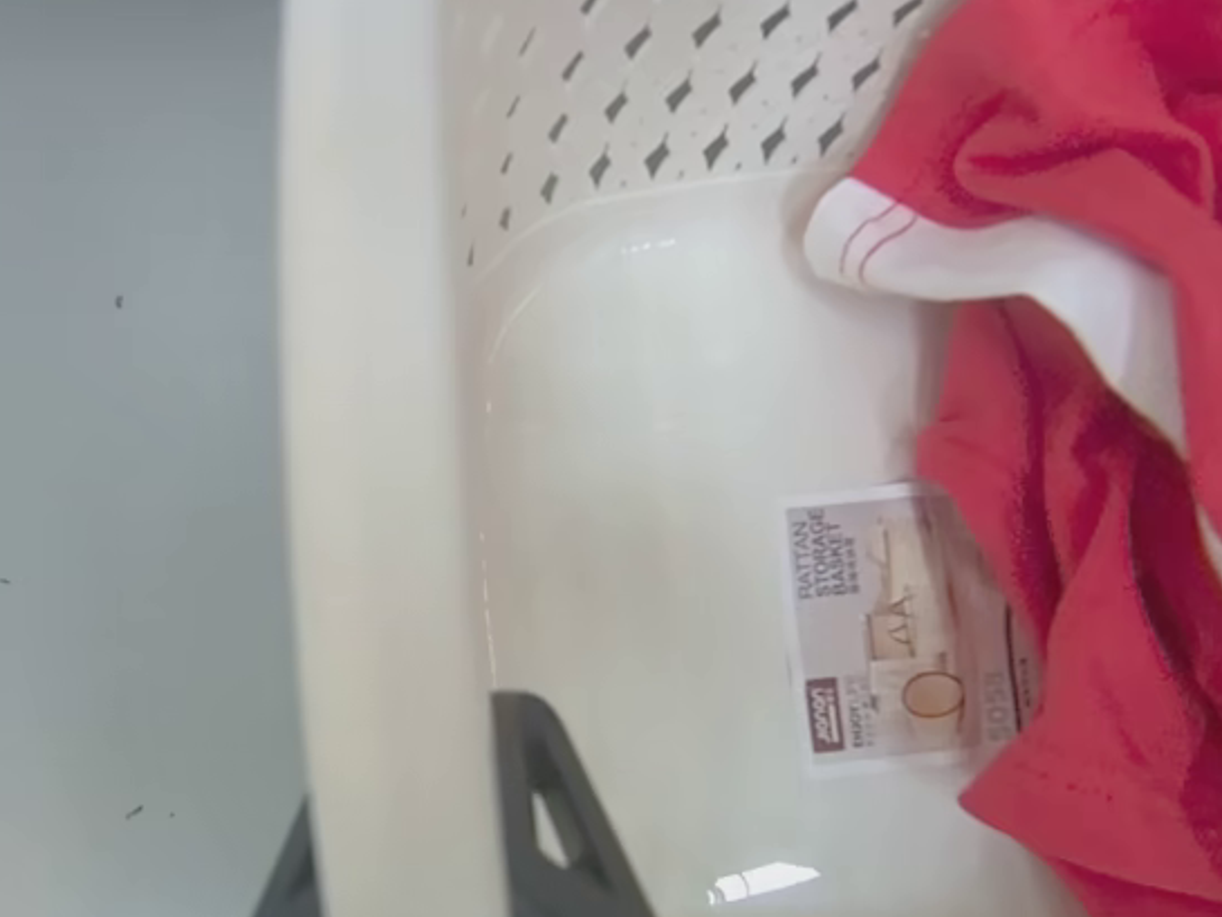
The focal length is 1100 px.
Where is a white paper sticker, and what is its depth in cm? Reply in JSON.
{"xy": [891, 626], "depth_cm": 23.1}
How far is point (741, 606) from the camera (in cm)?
23.0
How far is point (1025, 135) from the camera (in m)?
0.189
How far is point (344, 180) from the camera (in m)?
0.067
